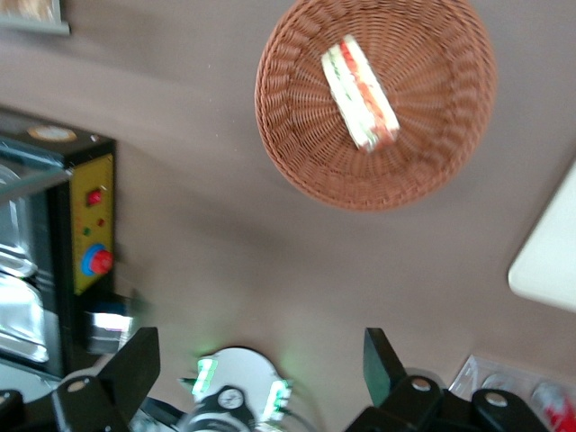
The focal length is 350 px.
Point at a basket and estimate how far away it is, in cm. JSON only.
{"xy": [297, 152], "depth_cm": 51.0}
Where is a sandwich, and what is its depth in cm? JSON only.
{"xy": [360, 91], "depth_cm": 40.0}
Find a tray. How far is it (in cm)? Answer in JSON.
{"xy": [549, 262], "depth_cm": 53.5}
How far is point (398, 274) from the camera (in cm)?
59.3
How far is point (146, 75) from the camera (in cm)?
53.0
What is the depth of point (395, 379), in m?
0.11
